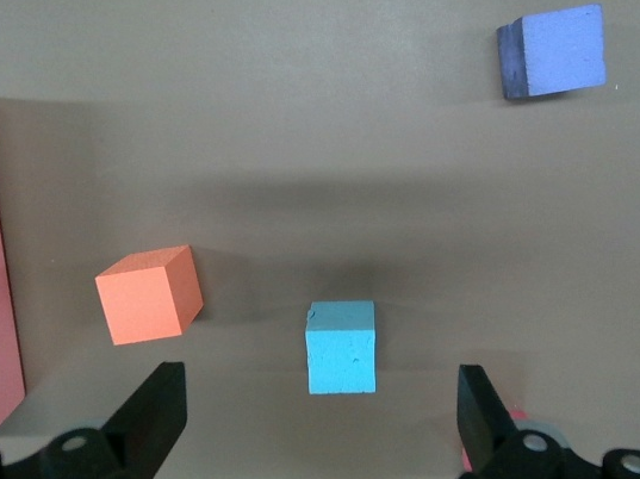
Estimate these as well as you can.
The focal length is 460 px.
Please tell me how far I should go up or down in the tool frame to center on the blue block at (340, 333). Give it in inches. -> Shift 2.7 inches down.
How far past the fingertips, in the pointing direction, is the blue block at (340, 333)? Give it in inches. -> 8.5 inches or so.
